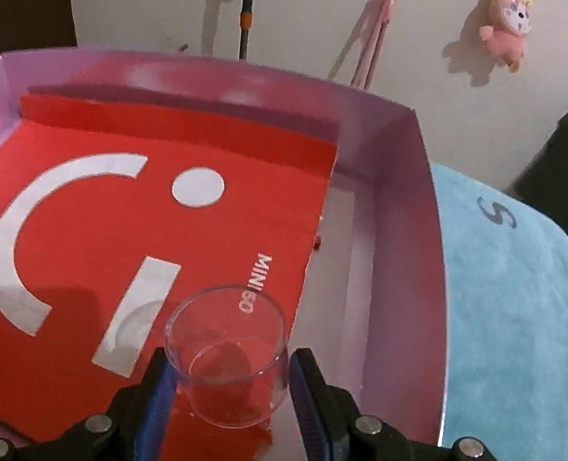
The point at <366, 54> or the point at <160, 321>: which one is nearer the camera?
The point at <160, 321> sits closer.
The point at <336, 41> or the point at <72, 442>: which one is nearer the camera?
The point at <72, 442> sits closer.
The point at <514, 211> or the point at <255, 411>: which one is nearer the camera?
The point at <255, 411> sits closer.
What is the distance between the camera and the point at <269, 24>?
99.2 cm.
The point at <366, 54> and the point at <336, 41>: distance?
approx 9.9 cm
